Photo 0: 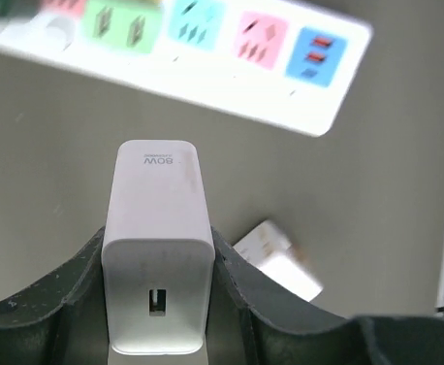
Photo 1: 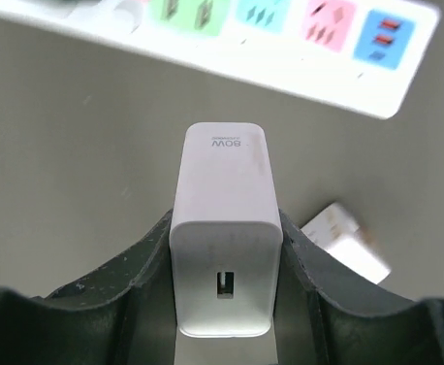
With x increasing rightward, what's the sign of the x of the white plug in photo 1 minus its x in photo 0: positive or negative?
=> Positive
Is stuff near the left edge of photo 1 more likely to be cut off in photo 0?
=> Yes
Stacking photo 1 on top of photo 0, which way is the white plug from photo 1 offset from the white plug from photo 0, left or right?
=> Right
